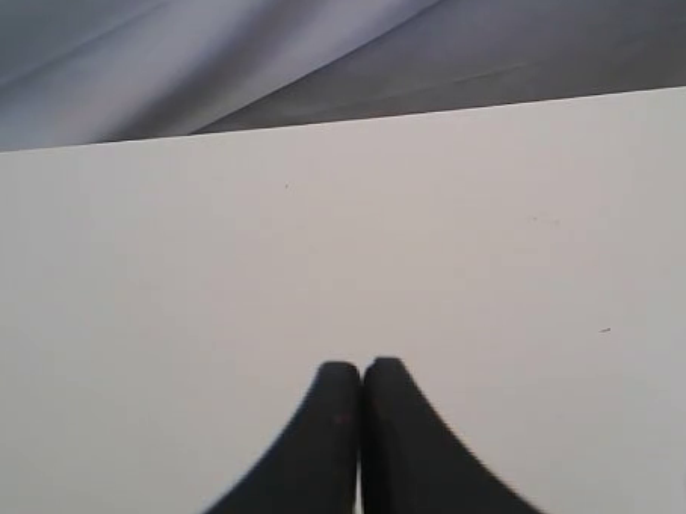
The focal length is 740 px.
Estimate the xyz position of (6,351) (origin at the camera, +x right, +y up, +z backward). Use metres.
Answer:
(-0.201, -0.056, -0.453)

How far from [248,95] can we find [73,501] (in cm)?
84.7

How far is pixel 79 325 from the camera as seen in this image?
46.7cm

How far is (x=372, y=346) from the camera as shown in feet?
1.368

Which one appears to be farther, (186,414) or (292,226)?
(292,226)

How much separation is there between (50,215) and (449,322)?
348 millimetres

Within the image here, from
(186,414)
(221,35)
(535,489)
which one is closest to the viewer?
(535,489)

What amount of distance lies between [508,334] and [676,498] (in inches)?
4.86

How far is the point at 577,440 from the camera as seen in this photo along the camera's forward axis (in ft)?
1.132

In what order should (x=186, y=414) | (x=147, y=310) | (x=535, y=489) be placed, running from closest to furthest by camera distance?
(x=535, y=489) < (x=186, y=414) < (x=147, y=310)

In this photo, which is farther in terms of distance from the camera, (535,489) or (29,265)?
(29,265)

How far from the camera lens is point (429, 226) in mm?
519

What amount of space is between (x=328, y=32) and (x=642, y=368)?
0.843 meters

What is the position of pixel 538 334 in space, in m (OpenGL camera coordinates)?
(0.108, -0.043, -0.409)

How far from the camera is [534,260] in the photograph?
46.8cm

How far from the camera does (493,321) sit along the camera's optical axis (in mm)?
423

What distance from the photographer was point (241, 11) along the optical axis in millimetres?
1045

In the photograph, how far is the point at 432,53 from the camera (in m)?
1.149

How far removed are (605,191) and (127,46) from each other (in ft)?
2.334

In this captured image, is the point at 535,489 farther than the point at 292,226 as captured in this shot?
No

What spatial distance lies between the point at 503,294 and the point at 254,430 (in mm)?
169

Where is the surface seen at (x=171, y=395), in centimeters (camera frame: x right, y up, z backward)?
(-9.2, -7.4, -40.2)

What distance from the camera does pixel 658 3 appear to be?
3.810 feet
